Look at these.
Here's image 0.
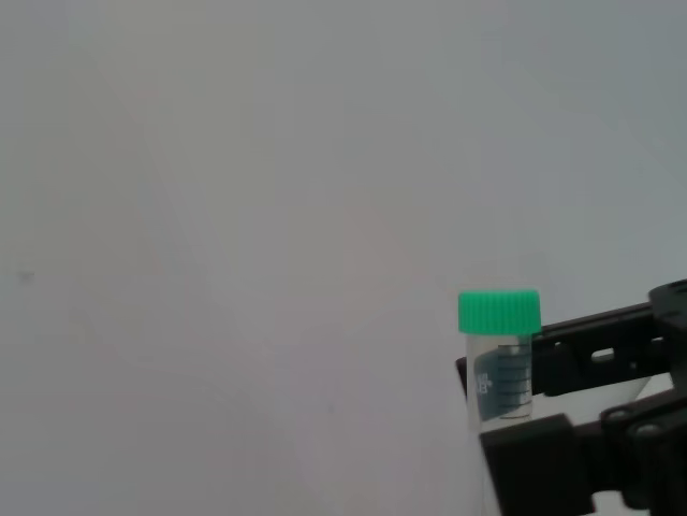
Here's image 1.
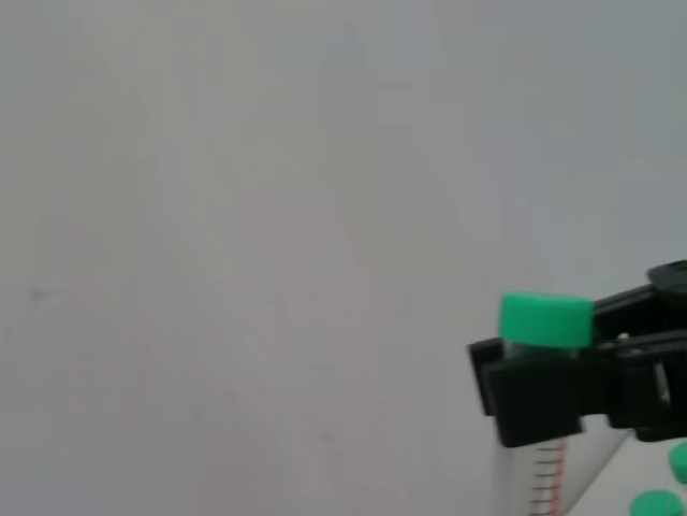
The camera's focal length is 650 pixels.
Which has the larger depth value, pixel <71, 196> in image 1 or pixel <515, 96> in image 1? Pixel <515, 96> in image 1
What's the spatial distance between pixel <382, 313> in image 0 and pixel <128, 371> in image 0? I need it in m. 0.152 m
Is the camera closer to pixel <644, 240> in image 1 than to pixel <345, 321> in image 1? No
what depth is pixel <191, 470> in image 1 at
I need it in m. 0.352 m
